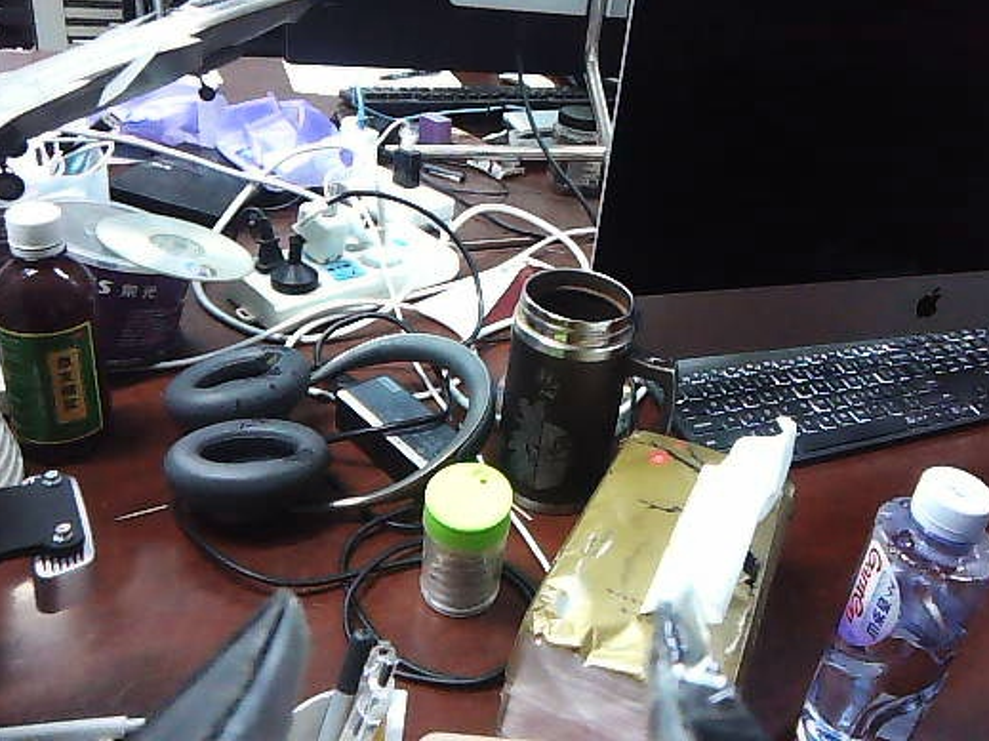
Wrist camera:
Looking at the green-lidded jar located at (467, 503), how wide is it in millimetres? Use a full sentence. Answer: The green-lidded jar located at (467, 503) has a width of 47 mm.
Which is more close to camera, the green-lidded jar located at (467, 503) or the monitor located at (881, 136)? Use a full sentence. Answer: Between the green-lidded jar located at (467, 503) and the monitor located at (881, 136), the one more in the foreground is the green-lidded jar.
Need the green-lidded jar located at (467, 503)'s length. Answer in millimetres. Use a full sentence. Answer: End to end, the green-lidded jar located at (467, 503) spans about 92 mm.
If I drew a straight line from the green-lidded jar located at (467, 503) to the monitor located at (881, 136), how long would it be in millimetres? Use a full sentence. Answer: The monitor located at (881, 136) lies at a distance from the green-lidded jar located at (467, 503) of about 404 mm.
